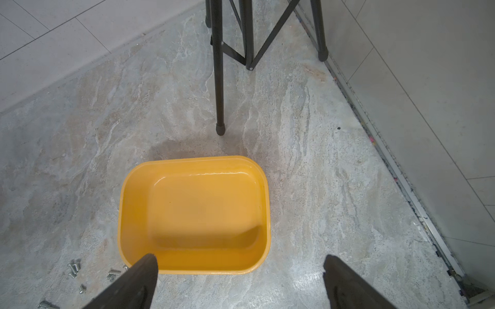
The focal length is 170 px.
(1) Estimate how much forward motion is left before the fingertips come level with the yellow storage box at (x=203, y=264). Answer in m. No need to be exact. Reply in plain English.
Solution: 0.12 metres ahead.
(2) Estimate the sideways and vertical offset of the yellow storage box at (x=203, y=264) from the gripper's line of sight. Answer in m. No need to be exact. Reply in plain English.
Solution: I'd say 0.06 metres left and 0.18 metres down.
